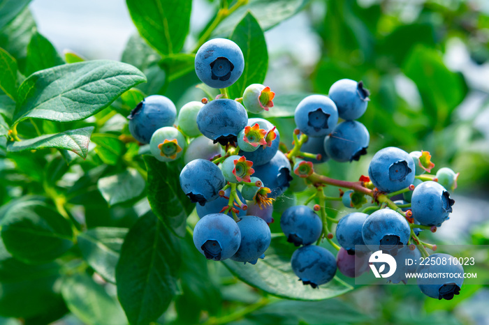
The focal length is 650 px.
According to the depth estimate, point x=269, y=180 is 0.218m from the camera.
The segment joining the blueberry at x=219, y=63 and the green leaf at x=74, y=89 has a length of 0.049m.
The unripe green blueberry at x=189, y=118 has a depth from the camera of 0.218m.
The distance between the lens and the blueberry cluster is 0.218m.
